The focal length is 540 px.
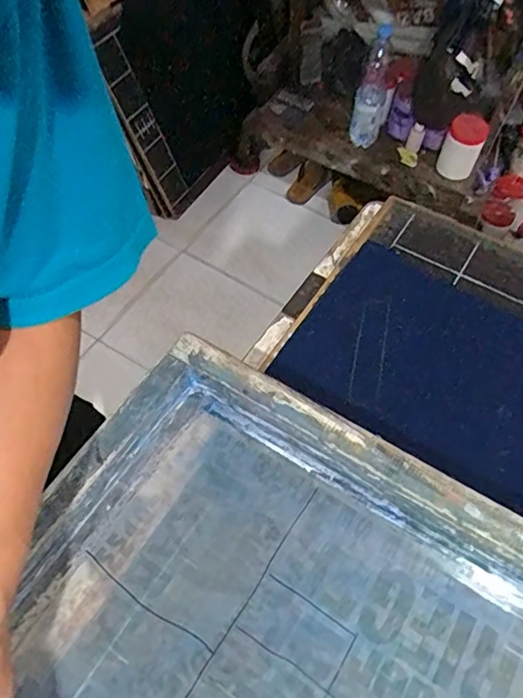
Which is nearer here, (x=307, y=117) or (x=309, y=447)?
(x=309, y=447)

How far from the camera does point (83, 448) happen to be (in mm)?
555

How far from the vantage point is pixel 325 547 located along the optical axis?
543 mm

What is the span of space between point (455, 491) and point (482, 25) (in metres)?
1.186

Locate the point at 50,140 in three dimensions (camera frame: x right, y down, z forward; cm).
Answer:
(-11.5, -11.4, 29.3)

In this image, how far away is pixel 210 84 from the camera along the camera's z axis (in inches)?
71.70

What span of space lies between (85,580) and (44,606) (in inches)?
1.64

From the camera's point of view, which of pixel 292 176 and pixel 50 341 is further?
pixel 292 176

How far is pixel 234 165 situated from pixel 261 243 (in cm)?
32.3

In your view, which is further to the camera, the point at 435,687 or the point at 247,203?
the point at 247,203

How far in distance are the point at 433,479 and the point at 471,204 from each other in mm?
1255

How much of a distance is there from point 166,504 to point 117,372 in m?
0.977

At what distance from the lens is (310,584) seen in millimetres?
524

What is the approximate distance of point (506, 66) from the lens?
1424 millimetres

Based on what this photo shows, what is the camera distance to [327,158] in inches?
66.23

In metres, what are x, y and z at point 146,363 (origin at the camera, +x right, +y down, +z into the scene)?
(-0.324, 0.040, 1.514)

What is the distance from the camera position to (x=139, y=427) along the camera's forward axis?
22.54 inches

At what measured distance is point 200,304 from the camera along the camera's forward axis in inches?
63.55

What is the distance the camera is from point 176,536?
1.792ft

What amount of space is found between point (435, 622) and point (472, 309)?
1.268ft

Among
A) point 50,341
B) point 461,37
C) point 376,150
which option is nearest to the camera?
point 50,341

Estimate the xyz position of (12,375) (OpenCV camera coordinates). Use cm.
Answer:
(-16.6, 1.8, 35.9)

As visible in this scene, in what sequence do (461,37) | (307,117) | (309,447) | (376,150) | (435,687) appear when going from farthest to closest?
(307,117) > (376,150) > (461,37) > (309,447) > (435,687)
